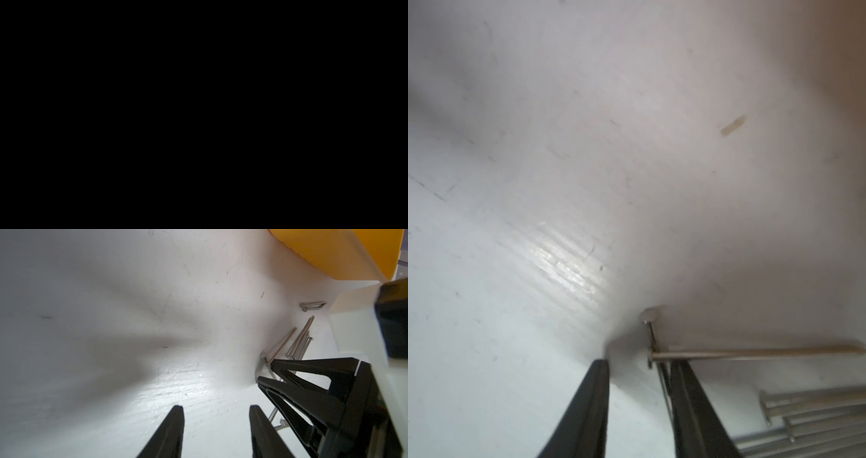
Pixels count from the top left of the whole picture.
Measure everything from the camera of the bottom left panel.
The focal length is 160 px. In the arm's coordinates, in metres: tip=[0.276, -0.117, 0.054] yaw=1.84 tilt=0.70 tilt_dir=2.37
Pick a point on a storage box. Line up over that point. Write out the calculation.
Storage box: pixel (310, 237)
Going straight down, the gripper lands at: (188, 382)
Gap right in the image ≈ 0.101 m
Gap up in the image ≈ 0.116 m
Image right, in the arm's axes = (cos(yaw), sin(yaw)) = (cos(1.84), sin(1.84)) = (-0.266, 0.964)
Image up, in the arm's axes = (-sin(yaw), cos(yaw)) = (-0.964, -0.266)
Move = gap right × image right + gap up × image up = 0.101 × (-0.266, 0.964) + 0.116 × (-0.964, -0.266) = (-0.139, 0.067) m
New position = tip + move = (0.276, -0.117) + (-0.139, 0.067) = (0.137, -0.050) m
Length of the move = √((-0.139)² + 0.067²) = 0.154 m
Lined up already (within 0.02 m)? 0.154 ≥ 0.02, so no
